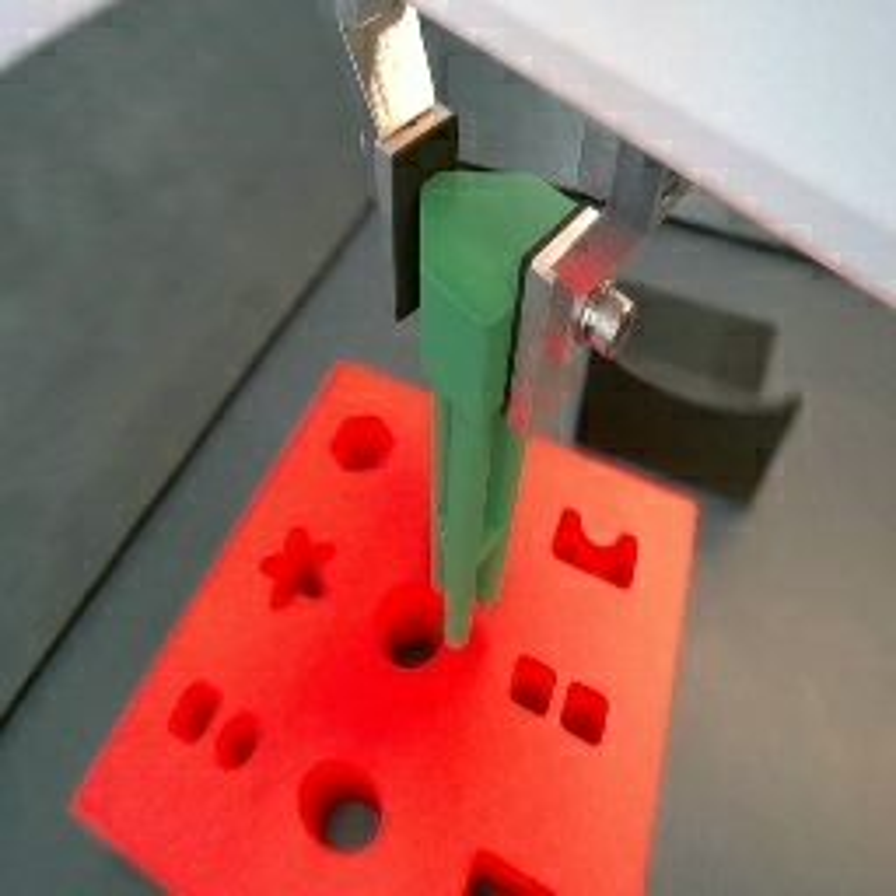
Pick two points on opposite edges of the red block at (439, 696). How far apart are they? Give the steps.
Actual span ≈ 22.5 cm
Edges: (195, 601), (654, 781)
Apparent span = √((654 − 195)² + (781 − 601)²) = 493 px
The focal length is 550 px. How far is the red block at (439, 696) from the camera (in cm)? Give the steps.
Distance = focal length × actual span ÷ apparent span = 550 × 22.5 ÷ 493 = 25.1 cm
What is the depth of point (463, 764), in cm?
23.5
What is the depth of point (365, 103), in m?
0.12
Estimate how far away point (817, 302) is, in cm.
45.1
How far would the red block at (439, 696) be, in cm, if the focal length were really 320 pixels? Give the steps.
Distance = focal length × actual span ÷ apparent span = 320 × 22.5 ÷ 493 = 14.6 cm
